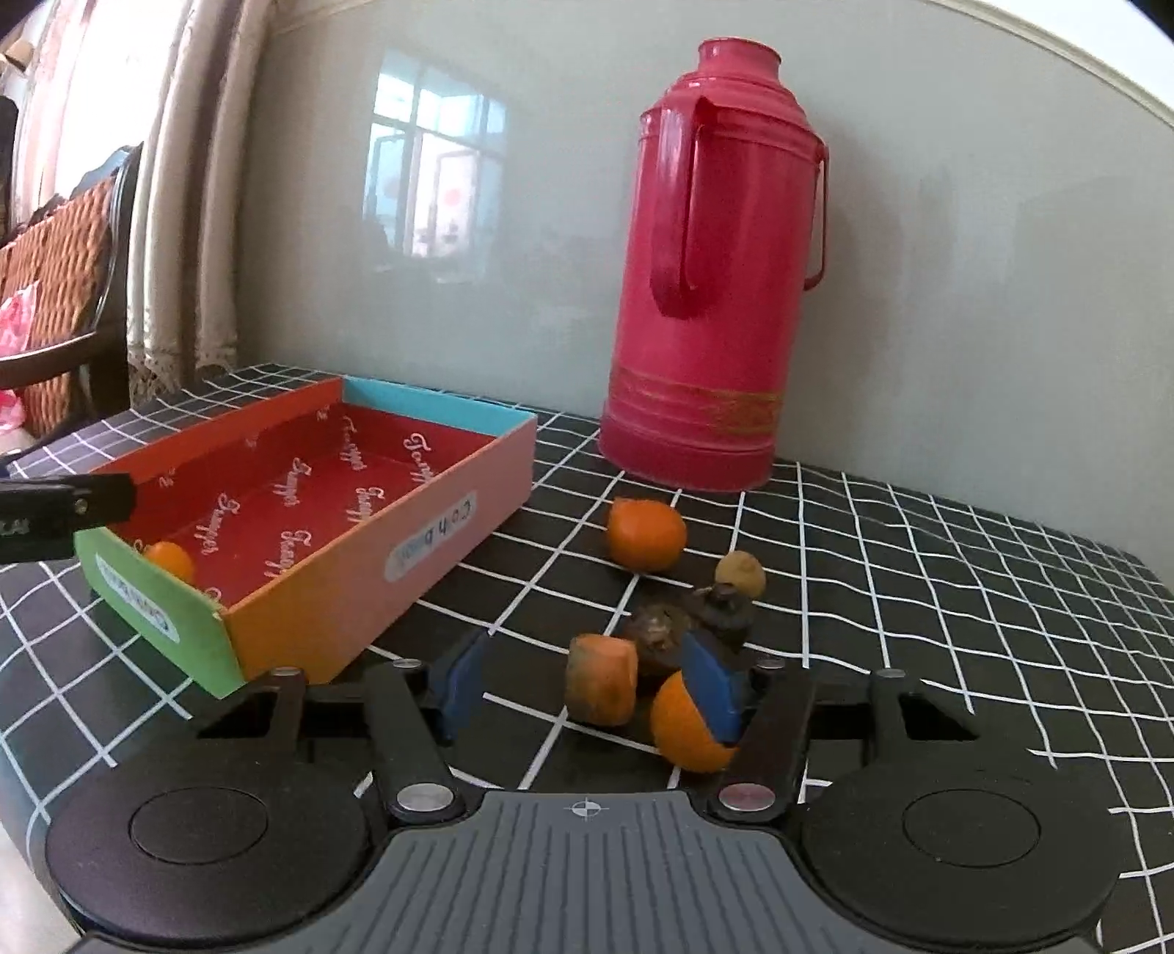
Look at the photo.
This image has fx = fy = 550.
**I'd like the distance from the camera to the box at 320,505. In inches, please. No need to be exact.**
12 inches

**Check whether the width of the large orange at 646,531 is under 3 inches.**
yes

